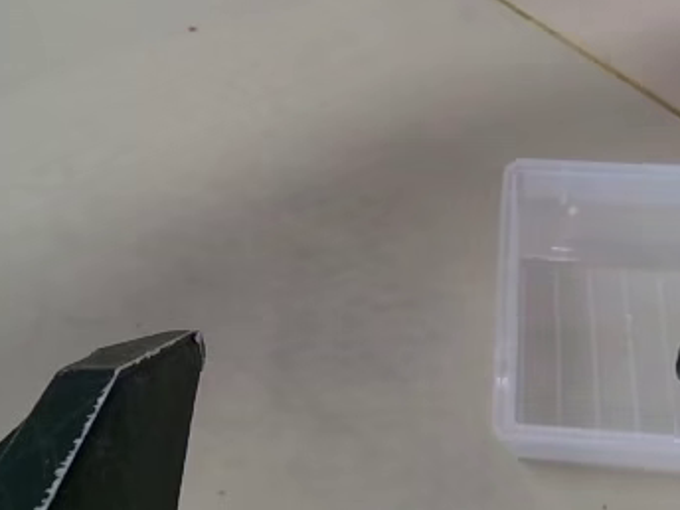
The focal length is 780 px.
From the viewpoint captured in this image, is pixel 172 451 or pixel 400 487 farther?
pixel 400 487

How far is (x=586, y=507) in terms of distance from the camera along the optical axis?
0.239 metres

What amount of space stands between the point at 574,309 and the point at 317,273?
10.1 cm

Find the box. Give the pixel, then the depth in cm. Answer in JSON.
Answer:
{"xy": [655, 317], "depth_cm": 28.3}

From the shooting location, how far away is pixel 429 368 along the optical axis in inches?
11.09

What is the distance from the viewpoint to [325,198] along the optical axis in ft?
1.130

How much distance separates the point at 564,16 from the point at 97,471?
404mm

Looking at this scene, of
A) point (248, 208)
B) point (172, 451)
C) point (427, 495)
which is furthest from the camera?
point (248, 208)

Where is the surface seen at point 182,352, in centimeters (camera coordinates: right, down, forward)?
(-1.9, 1.2, 9.5)

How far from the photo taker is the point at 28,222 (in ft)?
1.168

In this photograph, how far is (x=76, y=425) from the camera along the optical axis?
0.069 metres

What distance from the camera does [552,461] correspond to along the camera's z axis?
0.825 feet

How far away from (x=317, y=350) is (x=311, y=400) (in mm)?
21

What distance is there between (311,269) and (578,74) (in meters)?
0.175

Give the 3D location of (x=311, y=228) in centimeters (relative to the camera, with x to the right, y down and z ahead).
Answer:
(-1.2, -1.1, 33.4)

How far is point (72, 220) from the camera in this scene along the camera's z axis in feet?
1.157

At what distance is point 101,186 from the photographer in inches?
14.41

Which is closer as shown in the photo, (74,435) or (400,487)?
(74,435)
